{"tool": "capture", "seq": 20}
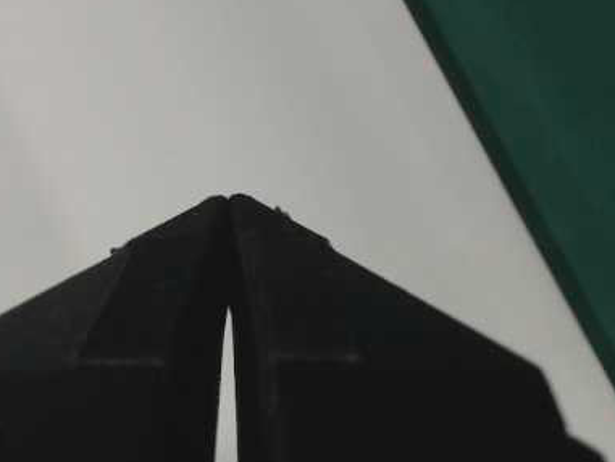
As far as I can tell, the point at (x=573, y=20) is 32 cm from the camera.
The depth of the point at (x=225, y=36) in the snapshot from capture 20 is 31 cm.
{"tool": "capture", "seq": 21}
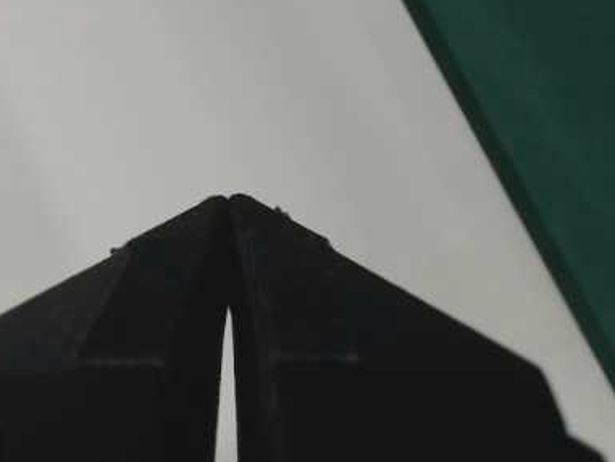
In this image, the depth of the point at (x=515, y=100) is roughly 32 cm.
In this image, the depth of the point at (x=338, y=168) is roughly 31 cm.
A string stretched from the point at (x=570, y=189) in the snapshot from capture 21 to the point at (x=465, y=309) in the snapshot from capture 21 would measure 5 cm.
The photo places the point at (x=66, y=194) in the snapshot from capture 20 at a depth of 30 cm.
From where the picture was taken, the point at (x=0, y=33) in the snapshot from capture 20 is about 31 cm away.
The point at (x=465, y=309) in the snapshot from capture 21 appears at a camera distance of 30 cm.
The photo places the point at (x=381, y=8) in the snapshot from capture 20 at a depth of 32 cm.
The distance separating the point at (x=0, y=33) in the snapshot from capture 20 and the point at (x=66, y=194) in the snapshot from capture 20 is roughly 5 cm.
